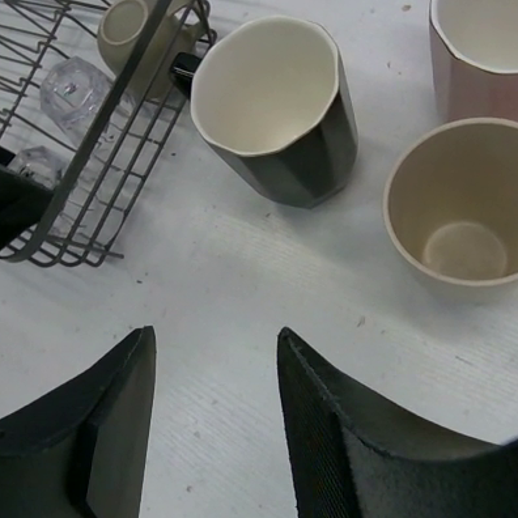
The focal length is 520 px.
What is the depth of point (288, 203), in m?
0.340
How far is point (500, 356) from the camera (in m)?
0.295
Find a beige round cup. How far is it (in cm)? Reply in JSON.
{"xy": [483, 196], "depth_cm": 28.2}
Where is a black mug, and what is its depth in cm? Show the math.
Pixel: (267, 92)
Edge pixels: (239, 28), (318, 202)
Size in pixels = √((318 − 239)² + (202 − 28)²) = 191 px
True size ≈ 11.3 cm
Distance = focal length × true size ÷ size in pixels = 520 × 11.3 ÷ 191 = 30.8 cm
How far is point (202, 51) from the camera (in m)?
0.412
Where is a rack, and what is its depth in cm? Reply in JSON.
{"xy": [5, 22], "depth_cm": 54.2}
